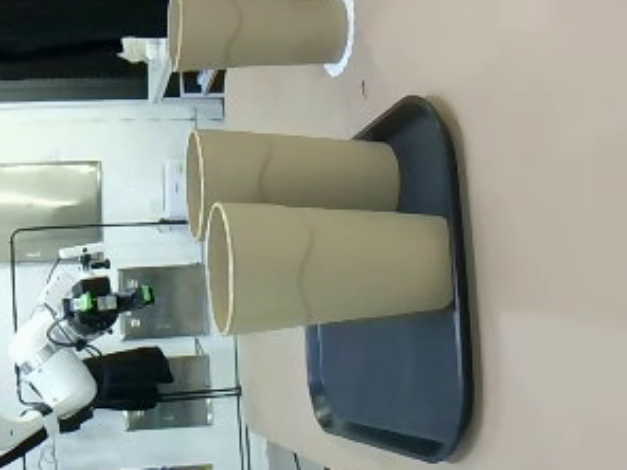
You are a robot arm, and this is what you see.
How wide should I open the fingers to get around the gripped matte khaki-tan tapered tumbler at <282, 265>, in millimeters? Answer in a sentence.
Measured across, the gripped matte khaki-tan tapered tumbler at <282, 265> comes to 70 mm.
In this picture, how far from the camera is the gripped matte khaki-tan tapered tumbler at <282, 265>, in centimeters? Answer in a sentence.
The gripped matte khaki-tan tapered tumbler at <282, 265> lies at roughly 45.6 cm from the camera.
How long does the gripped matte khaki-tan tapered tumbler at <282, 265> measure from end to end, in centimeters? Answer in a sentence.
End to end, the gripped matte khaki-tan tapered tumbler at <282, 265> spans about 16.7 cm.
